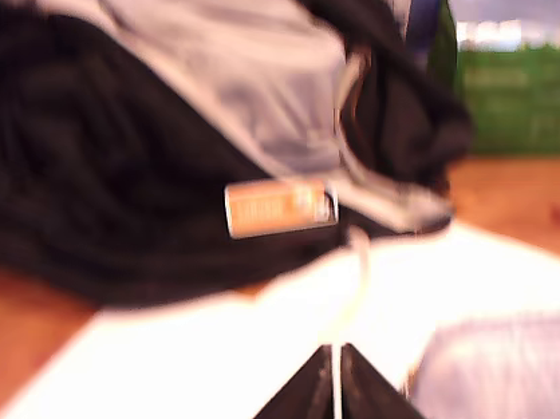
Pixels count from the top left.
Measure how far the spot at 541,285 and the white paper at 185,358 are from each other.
The distance is about 25.0 centimeters.
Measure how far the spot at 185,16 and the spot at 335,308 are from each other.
The distance is about 26.3 centimeters.
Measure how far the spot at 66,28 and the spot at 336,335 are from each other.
The distance is about 28.8 centimeters.
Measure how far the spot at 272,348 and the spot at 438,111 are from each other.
The distance is about 28.7 centimeters.
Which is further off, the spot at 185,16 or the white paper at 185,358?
The spot at 185,16 is the more distant one.
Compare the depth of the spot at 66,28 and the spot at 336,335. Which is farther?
The spot at 66,28 is deeper.
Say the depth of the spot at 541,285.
Close to 41.7 centimeters.
